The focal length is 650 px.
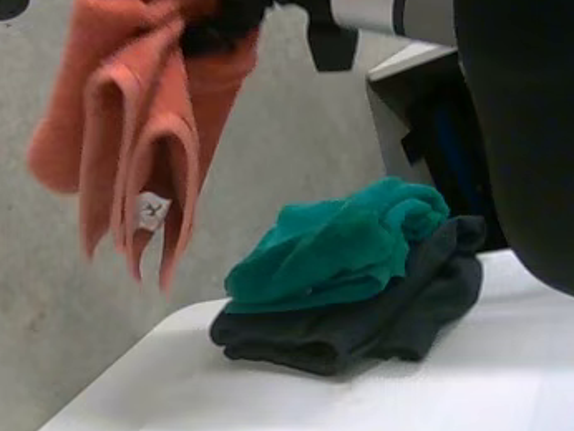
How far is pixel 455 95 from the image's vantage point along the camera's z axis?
187.9 cm

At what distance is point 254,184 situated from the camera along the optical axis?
1.225 meters

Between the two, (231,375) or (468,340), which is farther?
(231,375)

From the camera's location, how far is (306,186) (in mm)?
1385

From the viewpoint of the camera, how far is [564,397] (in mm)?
468

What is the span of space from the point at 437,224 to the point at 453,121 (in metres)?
1.283

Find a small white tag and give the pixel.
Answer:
[151, 209]

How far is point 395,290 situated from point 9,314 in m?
0.445

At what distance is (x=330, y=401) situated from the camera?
0.561 m

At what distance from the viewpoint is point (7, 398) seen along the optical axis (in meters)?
0.714

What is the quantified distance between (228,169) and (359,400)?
67.6 cm

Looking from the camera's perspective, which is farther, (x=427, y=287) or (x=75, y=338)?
(x=75, y=338)

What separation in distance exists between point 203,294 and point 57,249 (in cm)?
28.9

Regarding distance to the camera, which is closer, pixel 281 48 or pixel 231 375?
pixel 231 375

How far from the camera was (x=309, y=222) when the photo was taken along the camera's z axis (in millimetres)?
731

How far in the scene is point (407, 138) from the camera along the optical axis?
1.917m

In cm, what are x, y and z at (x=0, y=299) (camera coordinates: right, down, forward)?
(-33.6, 9.9, 73.1)

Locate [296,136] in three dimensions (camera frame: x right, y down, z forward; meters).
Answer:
(0.016, -0.167, 1.392)
